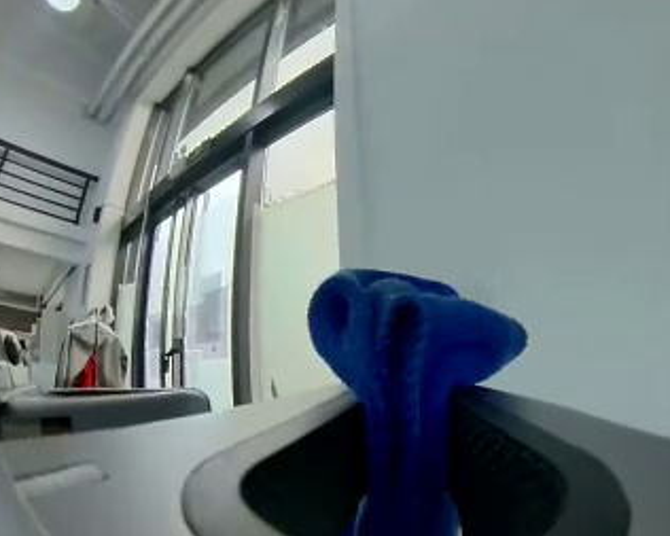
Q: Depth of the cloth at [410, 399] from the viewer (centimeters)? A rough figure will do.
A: It's 9 centimeters away.
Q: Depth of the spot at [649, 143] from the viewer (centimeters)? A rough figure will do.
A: It's 45 centimeters away.
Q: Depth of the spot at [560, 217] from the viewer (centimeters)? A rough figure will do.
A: It's 58 centimeters away.
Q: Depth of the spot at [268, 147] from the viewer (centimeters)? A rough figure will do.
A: It's 211 centimeters away.
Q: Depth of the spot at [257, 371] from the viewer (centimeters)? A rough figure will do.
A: It's 172 centimeters away.
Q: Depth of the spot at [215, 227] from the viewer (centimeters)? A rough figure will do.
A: It's 229 centimeters away.
